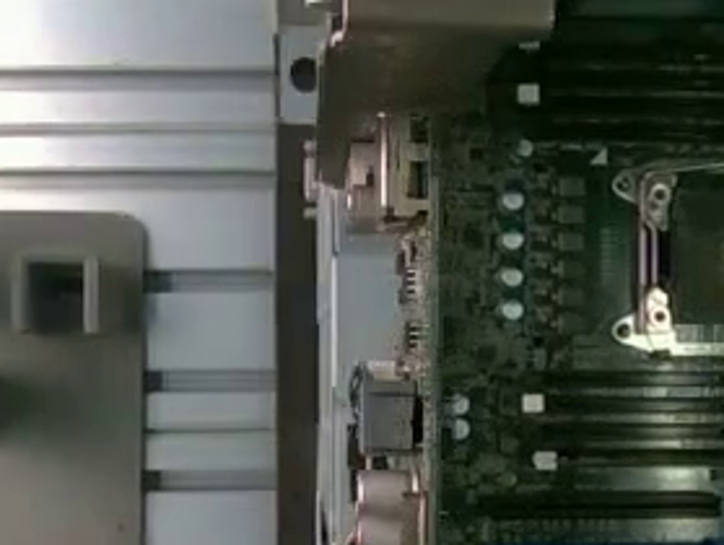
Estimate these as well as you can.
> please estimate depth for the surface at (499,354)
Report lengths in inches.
about 15.6 inches
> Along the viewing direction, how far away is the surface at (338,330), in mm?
about 242 millimetres
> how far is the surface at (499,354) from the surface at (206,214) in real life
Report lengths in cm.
about 12.9 centimetres
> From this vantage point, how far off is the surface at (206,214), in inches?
about 16.3 inches
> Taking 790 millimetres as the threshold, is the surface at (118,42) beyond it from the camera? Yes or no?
no
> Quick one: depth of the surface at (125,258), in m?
about 0.407 metres
